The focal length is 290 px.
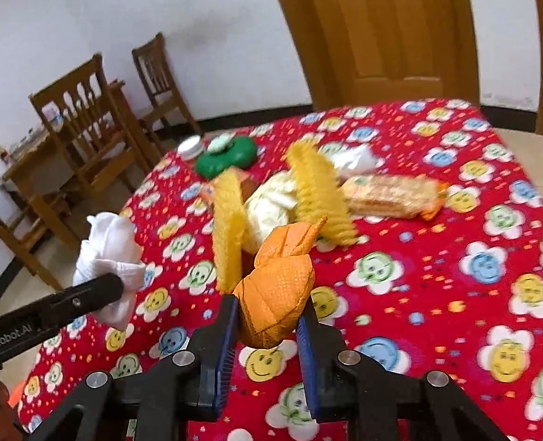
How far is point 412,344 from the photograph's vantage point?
15.3 cm

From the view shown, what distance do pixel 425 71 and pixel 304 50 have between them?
0.703 metres

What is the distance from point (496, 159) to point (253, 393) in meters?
0.319

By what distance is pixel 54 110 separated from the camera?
99.7 centimetres

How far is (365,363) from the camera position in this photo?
0.244 feet

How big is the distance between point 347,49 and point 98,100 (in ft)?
4.559

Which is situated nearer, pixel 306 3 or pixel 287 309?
pixel 287 309

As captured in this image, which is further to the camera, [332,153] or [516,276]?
[332,153]

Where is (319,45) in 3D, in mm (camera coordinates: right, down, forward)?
(282, -1024, 1468)

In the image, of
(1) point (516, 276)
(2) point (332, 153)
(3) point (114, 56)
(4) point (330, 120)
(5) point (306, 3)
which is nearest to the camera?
(1) point (516, 276)

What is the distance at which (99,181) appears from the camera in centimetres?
119.8

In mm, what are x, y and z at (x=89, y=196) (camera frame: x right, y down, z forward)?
(-856, -117, 1171)

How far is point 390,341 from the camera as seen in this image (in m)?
0.160

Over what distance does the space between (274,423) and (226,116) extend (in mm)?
2114

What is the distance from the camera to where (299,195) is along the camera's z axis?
0.694ft

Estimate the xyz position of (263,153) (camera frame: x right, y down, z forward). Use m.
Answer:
(-0.012, -0.095, 0.404)

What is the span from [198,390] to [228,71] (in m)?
1.972

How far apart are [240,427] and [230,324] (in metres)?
0.104

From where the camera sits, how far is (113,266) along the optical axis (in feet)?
0.541

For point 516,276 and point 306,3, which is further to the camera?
point 306,3

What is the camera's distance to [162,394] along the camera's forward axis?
6.1cm

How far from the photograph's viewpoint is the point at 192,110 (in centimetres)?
212.0

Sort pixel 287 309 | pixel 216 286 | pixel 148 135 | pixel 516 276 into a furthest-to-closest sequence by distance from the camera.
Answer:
pixel 148 135
pixel 216 286
pixel 516 276
pixel 287 309
